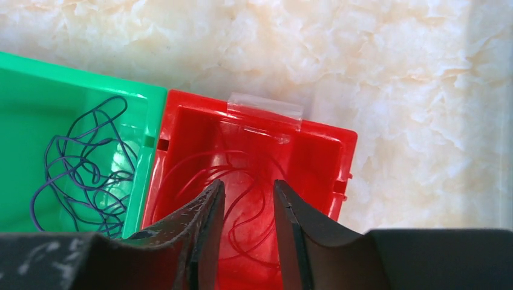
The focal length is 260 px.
If I flick the green plastic bin at (50, 93) sideways toward whichever left-or-right border of the image is farthest, does it go left or right?
Answer:
right
To move the green plastic bin at (50, 93) away from the middle of the image, do I slide it left or right?
Answer:
left
